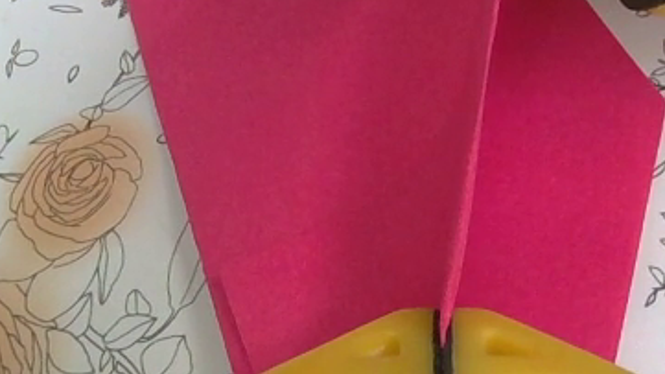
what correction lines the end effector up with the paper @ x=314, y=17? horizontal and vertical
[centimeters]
Left by 3 centimetres, up by 2 centimetres

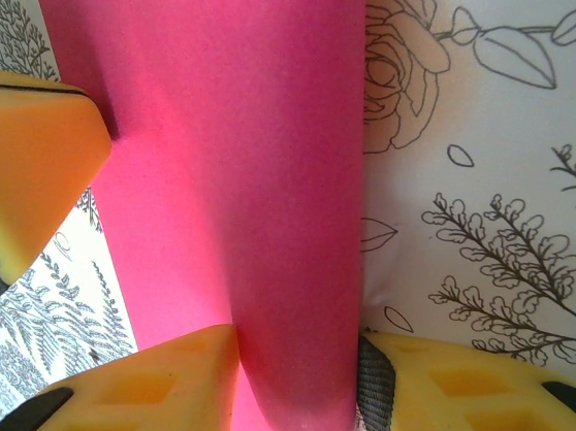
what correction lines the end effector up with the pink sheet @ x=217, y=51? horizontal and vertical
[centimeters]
Left by 2 centimetres, up by 6 centimetres

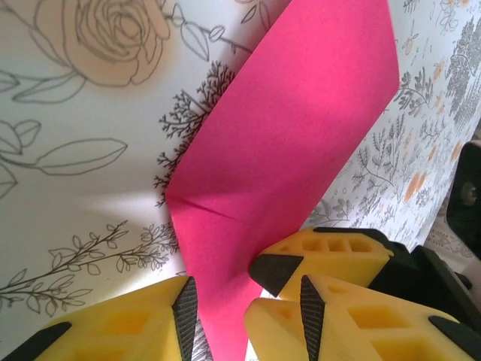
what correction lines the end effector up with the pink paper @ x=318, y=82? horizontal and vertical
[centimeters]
Right by 3 centimetres, up by 6 centimetres

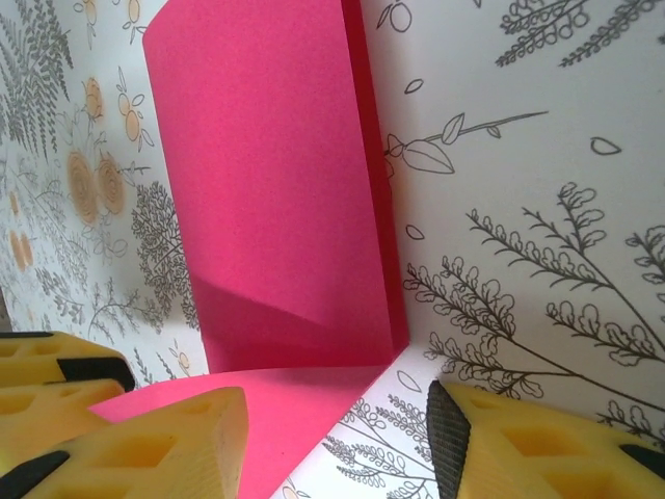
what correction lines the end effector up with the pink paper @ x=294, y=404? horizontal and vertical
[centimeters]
Left by 1 centimetre, down by 2 centimetres

